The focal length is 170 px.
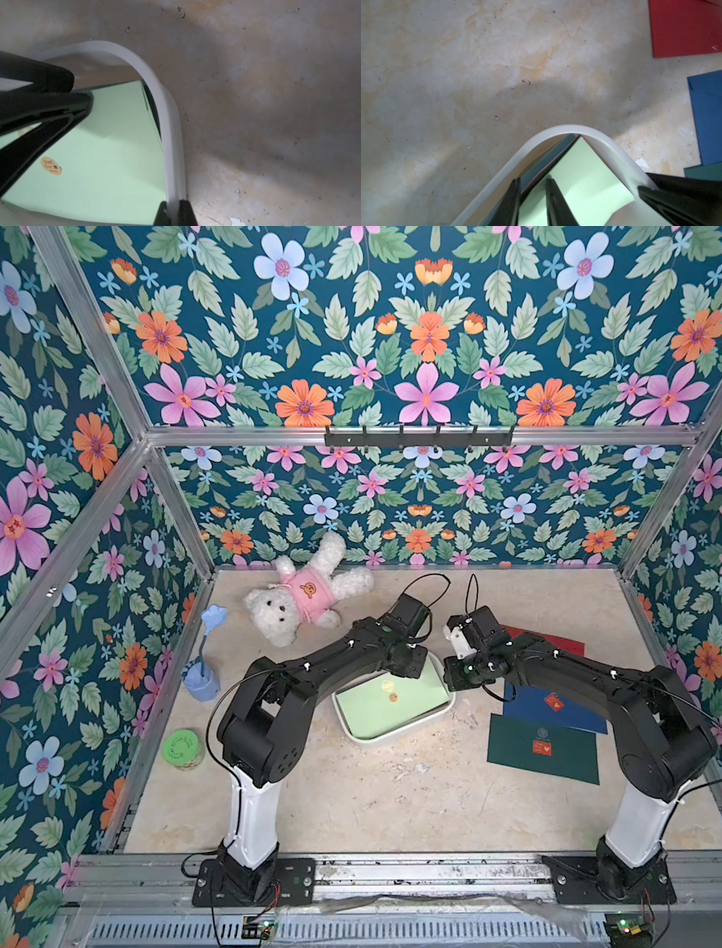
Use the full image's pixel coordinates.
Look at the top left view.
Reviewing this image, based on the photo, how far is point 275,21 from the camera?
0.440 feet

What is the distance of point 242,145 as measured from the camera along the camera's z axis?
0.458 ft

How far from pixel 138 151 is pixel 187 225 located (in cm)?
7.6

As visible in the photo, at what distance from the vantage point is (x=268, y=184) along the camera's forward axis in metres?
0.136

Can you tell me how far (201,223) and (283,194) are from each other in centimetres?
6.8

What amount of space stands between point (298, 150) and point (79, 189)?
18.7 cm

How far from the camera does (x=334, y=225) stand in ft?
0.416

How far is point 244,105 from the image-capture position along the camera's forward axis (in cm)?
13.9

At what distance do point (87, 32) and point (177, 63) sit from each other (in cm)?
10.6

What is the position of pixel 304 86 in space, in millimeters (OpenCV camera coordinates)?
(89, -17, 130)

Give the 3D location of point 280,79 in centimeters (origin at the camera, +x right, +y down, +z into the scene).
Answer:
(7.4, -2.3, 13.4)

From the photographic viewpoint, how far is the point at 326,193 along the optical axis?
0.419 ft

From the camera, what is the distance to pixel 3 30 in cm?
20.5

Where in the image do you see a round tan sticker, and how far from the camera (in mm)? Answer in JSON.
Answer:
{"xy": [51, 165], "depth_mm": 150}

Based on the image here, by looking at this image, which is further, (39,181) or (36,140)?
(39,181)

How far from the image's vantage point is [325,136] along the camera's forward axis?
0.419 feet

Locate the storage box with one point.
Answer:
(171, 128)

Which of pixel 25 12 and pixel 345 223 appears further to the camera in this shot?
pixel 25 12
